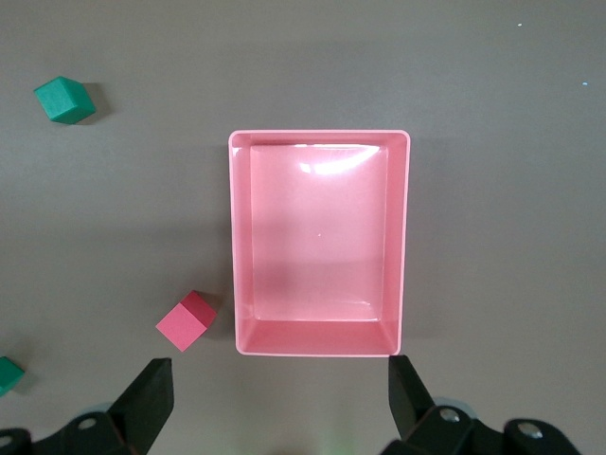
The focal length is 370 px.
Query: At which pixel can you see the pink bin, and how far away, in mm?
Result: (320, 248), 606 millimetres
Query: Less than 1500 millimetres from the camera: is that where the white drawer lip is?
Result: I can't spot any white drawer lip.
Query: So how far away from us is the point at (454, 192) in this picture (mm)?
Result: 582 millimetres
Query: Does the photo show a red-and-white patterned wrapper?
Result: No
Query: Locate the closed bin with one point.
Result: The camera can't see the closed bin from here.
